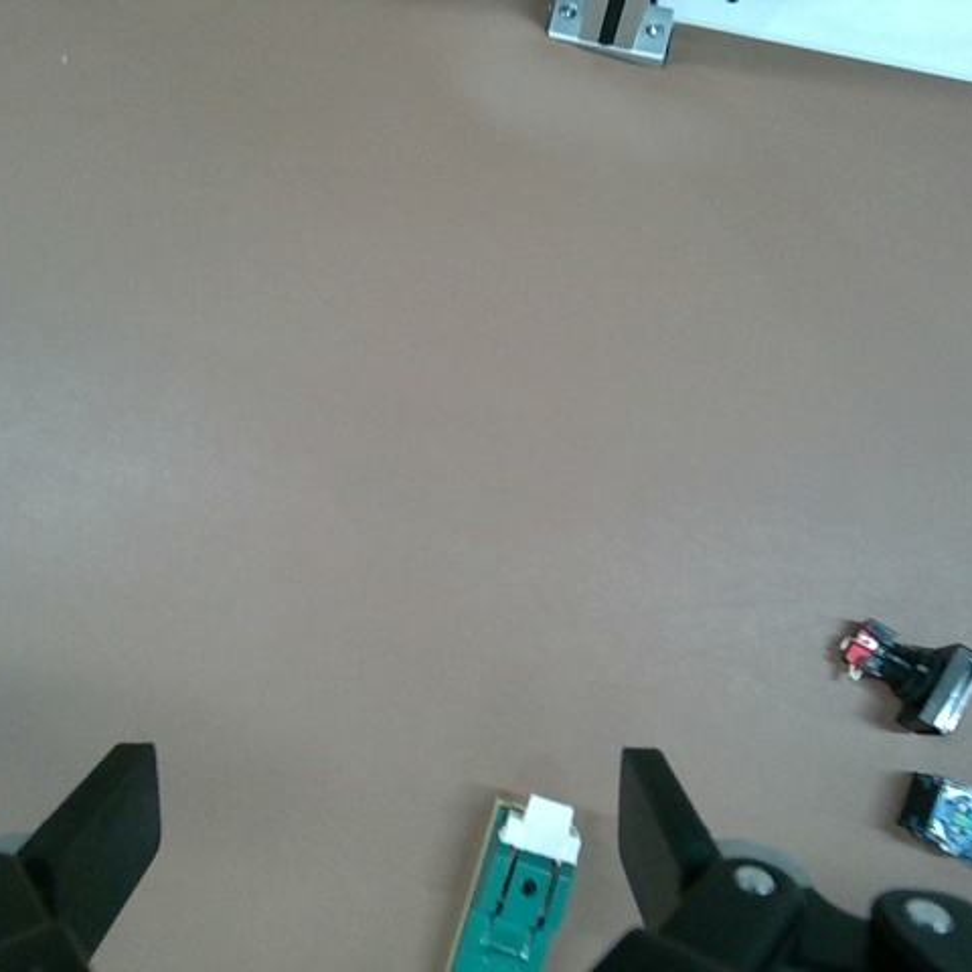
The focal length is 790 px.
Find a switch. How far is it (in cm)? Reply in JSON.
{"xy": [523, 904], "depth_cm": 38.9}
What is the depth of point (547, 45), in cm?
52.8
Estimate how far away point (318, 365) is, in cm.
48.8
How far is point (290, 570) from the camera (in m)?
0.466
